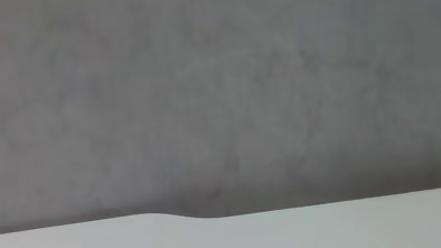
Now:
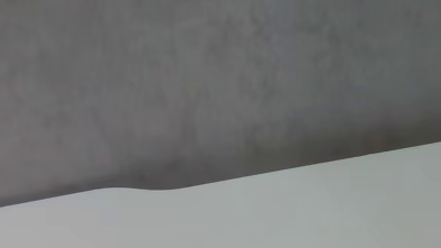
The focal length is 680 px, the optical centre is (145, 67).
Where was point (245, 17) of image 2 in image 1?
[292, 50]
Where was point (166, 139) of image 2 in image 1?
[208, 168]
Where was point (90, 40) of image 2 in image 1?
[138, 68]
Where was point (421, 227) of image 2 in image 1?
out of view
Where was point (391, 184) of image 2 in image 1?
[435, 224]
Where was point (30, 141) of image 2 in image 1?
[75, 164]
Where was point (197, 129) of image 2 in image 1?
[239, 159]
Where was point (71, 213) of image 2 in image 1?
[113, 237]
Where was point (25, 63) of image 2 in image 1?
[74, 87]
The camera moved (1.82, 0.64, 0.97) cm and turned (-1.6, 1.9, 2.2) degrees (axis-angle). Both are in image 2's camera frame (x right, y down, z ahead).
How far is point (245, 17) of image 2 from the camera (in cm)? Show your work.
In image 1: (292, 50)
Lens distortion: small
Without the rotation = (292, 50) rotated by (1.6, -1.9, -2.2) degrees = (268, 26)
Parallax in x = 268 − 245 = 23 px
Pixels from centre = 268 − 145 = 123 px
Depth = (focal length × move right − pixels from centre × move ahead) ÷ parallax = (680 × 1.82 − 123 × 0.97) ÷ 23 = (1237.6 − 119.31) ÷ 23 = 1118.29 ÷ 23 = 48.6 cm
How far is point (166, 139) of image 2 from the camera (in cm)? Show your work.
In image 1: (208, 168)
Lens distortion: small
Without the rotation = (208, 168) rotated by (1.6, -1.9, -2.2) degrees = (189, 146)
Parallax in x = 189 − 166 = 23 px
Pixels from centre = 189 − 145 = 44 px
Depth = (focal length × move right − pixels from centre × move ahead) ÷ parallax = (680 × 1.82 − 44 × 0.97) ÷ 23 = (1237.6 − 42.68) ÷ 23 = 1194.92 ÷ 23 = 52.0 cm
